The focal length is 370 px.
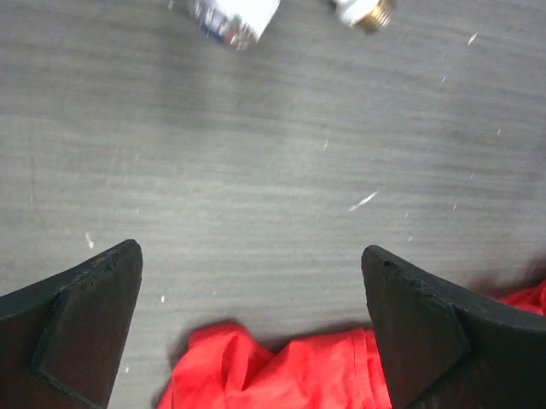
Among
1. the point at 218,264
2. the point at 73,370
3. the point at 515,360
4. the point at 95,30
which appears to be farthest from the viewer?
the point at 218,264

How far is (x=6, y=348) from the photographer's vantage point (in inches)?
2.56

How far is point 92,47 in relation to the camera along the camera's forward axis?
0.592ft

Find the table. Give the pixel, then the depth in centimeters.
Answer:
(252, 162), 23.2 centimeters

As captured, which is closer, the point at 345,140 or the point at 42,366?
the point at 42,366

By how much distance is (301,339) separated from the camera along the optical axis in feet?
1.02

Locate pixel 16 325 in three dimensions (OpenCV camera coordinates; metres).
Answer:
(-0.049, 0.023, 0.068)

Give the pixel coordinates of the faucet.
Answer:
(234,15)

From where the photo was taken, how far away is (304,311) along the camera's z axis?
304 millimetres

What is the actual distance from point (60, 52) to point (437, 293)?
0.20 meters

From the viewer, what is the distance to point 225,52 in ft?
0.65

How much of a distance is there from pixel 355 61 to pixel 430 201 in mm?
127

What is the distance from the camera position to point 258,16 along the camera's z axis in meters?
0.16

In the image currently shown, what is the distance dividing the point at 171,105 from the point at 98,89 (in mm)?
38

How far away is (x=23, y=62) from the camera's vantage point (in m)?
0.17

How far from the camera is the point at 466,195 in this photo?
0.969ft

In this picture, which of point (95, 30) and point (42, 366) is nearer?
point (42, 366)

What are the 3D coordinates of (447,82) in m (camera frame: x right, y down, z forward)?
(0.114, -0.080, 0.246)

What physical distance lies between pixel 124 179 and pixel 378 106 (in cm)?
16.5
